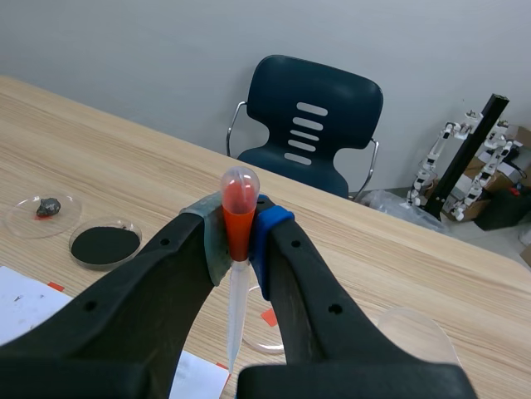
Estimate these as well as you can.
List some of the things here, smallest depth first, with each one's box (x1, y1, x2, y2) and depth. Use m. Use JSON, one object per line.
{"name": "white paper sheet", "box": [0, 266, 228, 399], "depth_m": 0.350}
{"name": "petri dish", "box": [243, 285, 284, 355], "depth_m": 0.377}
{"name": "petri dish", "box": [378, 308, 461, 367], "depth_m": 0.419}
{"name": "black powder", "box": [71, 227, 140, 265], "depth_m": 0.421}
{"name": "petri dish", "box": [69, 216, 142, 271], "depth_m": 0.426}
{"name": "petri dish", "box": [5, 193, 82, 239], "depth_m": 0.435}
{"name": "dark grey rock", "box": [37, 198, 61, 216], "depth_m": 0.443}
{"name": "dark green chair", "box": [226, 56, 383, 198], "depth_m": 1.124}
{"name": "cardboard box", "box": [425, 175, 490, 222], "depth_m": 1.752}
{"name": "clear plastic bag", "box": [360, 190, 451, 235], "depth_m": 1.791}
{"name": "cardboard box", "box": [463, 151, 521, 193], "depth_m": 1.810}

